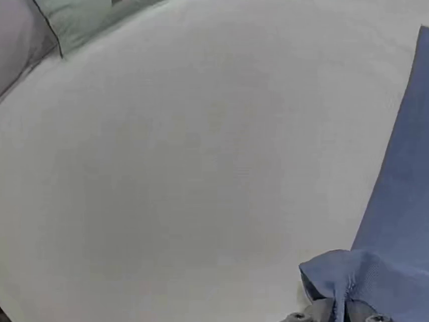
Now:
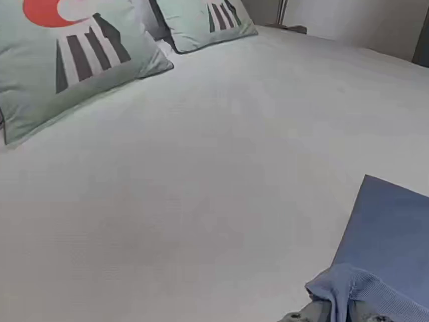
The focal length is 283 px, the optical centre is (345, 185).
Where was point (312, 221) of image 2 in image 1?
[387, 50]
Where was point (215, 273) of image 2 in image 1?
[316, 76]
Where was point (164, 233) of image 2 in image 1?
[260, 60]
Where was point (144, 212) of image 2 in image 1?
[236, 52]
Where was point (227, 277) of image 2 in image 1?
[328, 78]
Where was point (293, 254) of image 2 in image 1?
[379, 65]
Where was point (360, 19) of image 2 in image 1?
out of view
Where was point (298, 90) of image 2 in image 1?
out of view
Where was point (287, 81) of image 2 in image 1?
out of view
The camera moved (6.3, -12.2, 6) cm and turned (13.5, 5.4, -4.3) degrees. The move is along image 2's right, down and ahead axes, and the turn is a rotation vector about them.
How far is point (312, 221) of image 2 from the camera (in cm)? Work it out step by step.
Same point in image 1: (387, 50)
Lens distortion: too large to triangulate
Depth by eye ~ 29.5 cm
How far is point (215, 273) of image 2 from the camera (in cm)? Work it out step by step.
Same point in image 1: (316, 76)
Lens distortion: too large to triangulate
Depth by eye ~ 21.9 cm
